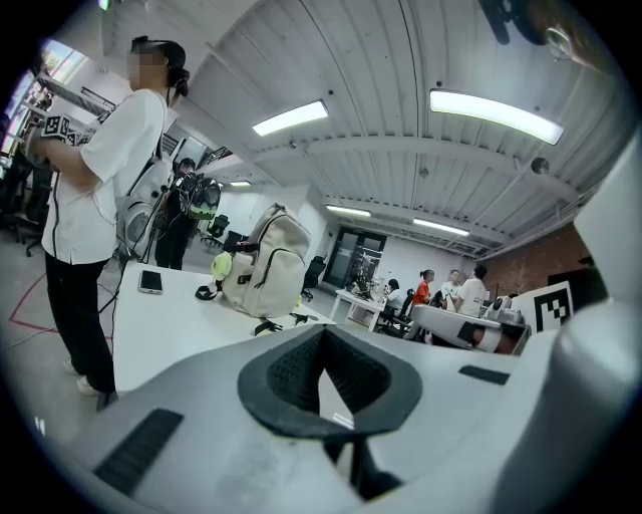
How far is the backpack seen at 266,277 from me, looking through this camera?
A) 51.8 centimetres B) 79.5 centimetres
A
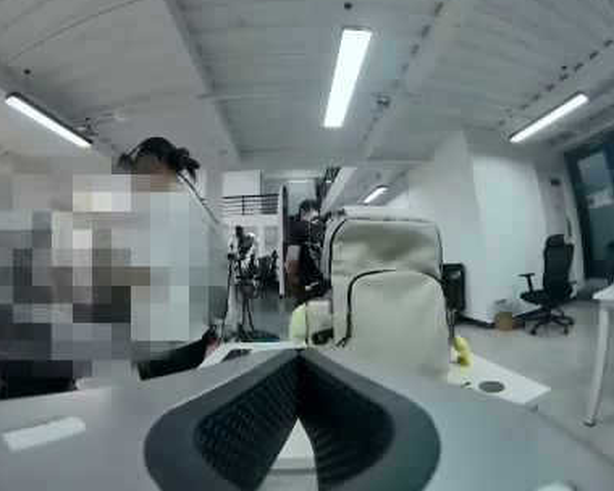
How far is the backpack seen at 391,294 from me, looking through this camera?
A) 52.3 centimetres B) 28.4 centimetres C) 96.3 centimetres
A
